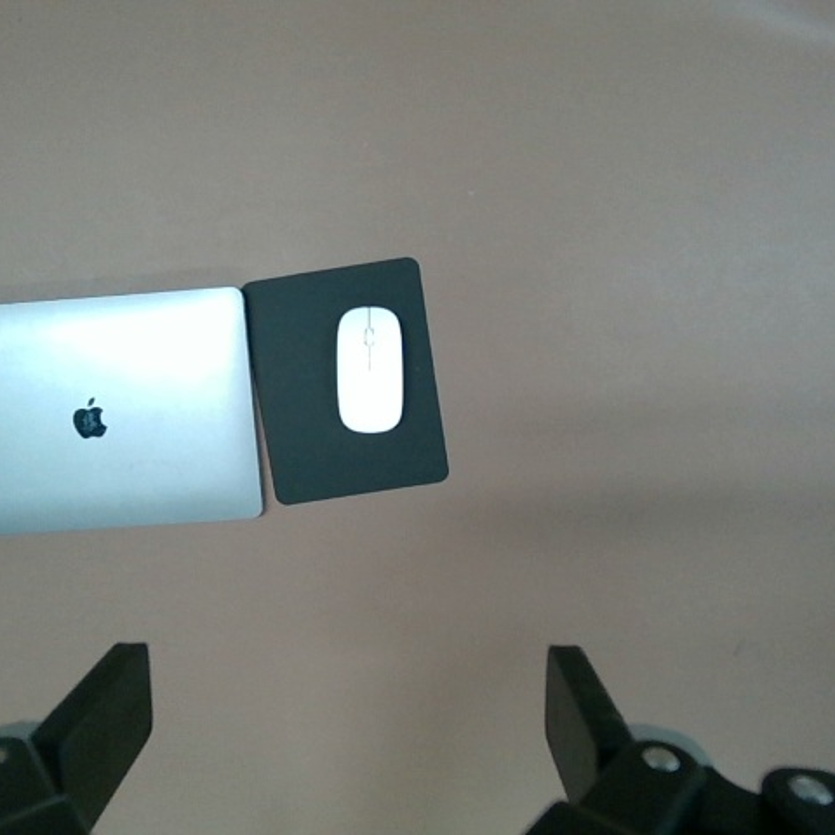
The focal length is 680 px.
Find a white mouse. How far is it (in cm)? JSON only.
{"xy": [371, 340], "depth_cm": 60.1}
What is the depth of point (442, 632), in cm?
65.1
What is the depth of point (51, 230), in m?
0.60
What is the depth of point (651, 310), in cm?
61.8
